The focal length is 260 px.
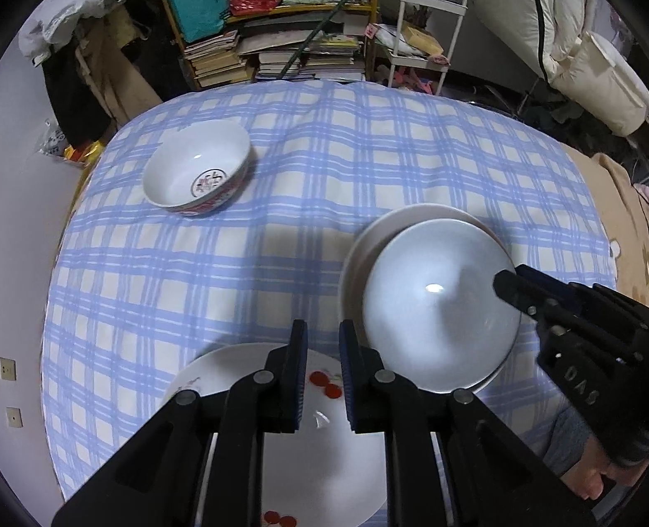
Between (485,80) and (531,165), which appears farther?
(485,80)

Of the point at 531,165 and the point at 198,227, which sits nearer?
the point at 198,227

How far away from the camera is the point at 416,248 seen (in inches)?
5.98

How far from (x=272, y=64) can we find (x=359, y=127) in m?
0.765

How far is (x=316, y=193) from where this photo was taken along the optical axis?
0.233 m

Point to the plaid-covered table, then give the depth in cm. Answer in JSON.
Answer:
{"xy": [327, 158], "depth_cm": 24.9}

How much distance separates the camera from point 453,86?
94.6 centimetres

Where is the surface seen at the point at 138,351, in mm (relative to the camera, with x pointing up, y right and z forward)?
(-85, -179, 187)

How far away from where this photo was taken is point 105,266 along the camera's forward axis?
214mm

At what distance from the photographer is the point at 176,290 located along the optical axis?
20.7cm

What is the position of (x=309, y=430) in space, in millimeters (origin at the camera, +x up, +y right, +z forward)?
(-131, -11, 170)

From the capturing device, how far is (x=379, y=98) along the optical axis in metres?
0.298

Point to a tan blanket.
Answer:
(630, 224)

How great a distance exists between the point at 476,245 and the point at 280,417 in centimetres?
15.4

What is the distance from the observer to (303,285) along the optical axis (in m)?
0.209

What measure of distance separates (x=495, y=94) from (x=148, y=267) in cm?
137.7

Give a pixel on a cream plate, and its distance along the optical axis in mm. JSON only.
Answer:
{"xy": [369, 241], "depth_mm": 158}

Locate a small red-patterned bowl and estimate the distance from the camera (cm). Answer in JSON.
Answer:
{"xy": [199, 166], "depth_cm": 24.5}

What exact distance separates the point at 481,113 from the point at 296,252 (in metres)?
0.373

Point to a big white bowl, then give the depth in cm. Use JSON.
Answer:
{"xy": [438, 311], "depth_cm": 15.5}

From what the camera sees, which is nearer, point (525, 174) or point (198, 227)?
point (198, 227)

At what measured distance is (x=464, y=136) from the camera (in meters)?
0.270
